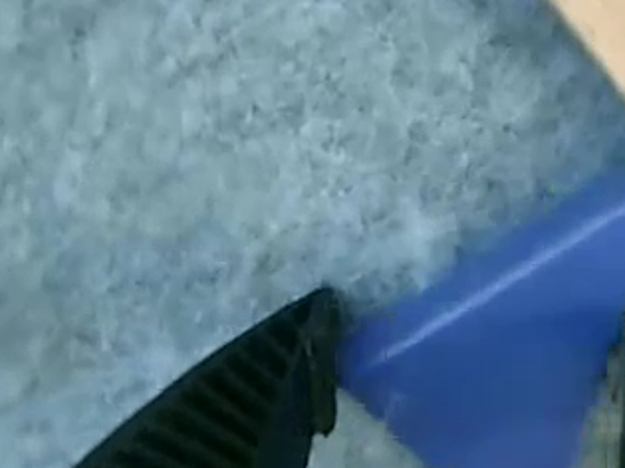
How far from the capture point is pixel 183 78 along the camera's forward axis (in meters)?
0.10

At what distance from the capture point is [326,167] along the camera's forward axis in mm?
107

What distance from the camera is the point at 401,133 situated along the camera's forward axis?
0.10 metres

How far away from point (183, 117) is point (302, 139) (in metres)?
0.01

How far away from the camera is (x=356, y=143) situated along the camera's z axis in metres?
0.10

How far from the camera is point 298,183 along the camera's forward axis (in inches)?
4.26

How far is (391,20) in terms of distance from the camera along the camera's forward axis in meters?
0.10

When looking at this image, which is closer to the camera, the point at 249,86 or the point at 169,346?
the point at 249,86

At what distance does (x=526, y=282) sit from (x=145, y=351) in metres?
0.05

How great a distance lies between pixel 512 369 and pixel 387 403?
0.055 ft

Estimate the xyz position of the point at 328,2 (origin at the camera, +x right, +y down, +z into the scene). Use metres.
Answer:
(0.002, -0.025, 0.096)

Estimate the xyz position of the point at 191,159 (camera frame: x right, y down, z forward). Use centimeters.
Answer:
(-1.4, -0.9, 10.6)

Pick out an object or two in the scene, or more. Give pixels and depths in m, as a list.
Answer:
- dark blue triangle (504,393): 0.116 m

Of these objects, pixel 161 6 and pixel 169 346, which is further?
pixel 169 346

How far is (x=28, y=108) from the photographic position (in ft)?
0.34

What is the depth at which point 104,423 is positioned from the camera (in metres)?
0.13

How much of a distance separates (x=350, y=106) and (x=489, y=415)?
4.6 centimetres
